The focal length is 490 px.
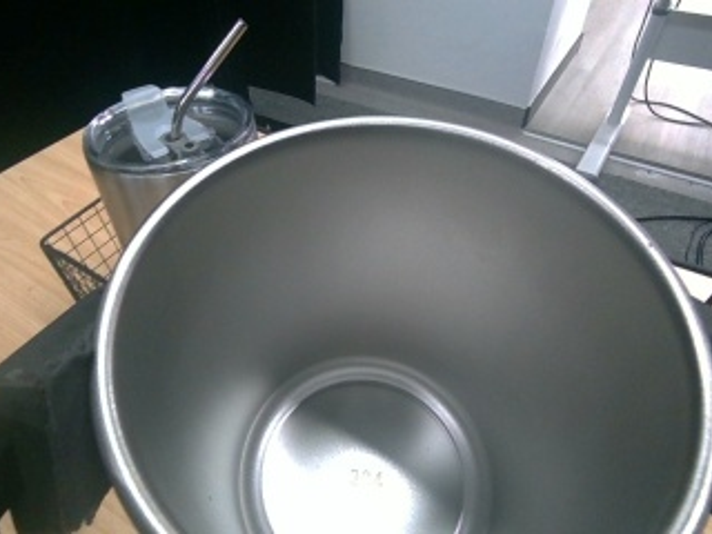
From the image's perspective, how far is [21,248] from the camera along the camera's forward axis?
0.419 m

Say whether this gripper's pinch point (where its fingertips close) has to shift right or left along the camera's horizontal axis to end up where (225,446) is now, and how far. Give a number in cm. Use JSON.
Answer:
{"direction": "left", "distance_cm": 3.0}

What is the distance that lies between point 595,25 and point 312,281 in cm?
276.0

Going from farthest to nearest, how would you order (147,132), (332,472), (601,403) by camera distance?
(147,132)
(332,472)
(601,403)

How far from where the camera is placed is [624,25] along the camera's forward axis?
2325 mm

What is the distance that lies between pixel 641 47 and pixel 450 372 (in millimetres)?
1735

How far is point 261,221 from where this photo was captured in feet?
0.291

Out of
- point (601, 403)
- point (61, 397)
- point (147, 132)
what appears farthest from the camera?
point (147, 132)

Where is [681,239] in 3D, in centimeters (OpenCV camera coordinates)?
(88.8, -7.6, 134.7)

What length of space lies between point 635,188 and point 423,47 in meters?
0.860

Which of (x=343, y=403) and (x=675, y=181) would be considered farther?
(x=675, y=181)

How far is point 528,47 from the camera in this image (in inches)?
62.34

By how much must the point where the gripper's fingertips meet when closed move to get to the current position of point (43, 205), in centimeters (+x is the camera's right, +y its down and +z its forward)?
(-31.3, -6.7, 35.0)

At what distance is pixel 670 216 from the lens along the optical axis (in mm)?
1411

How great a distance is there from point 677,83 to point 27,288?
2314 millimetres

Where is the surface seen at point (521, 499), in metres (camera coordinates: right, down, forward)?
(0.031, 0.043, 0.091)

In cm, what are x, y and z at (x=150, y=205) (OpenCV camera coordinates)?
(-9.9, -2.9, 22.8)

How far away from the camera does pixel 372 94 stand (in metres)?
1.897

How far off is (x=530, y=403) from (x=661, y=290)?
3.3 centimetres

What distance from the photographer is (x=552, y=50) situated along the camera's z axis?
1709 mm

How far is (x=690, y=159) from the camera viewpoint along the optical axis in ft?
5.204

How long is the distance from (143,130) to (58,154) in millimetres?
357

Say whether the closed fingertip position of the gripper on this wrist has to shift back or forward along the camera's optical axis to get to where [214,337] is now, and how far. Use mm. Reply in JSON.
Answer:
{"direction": "back", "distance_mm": 24}

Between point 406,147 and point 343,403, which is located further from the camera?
point 343,403

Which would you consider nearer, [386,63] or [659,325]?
[659,325]

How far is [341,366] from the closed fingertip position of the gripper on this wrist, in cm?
1.8

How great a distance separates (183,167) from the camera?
8.67 inches
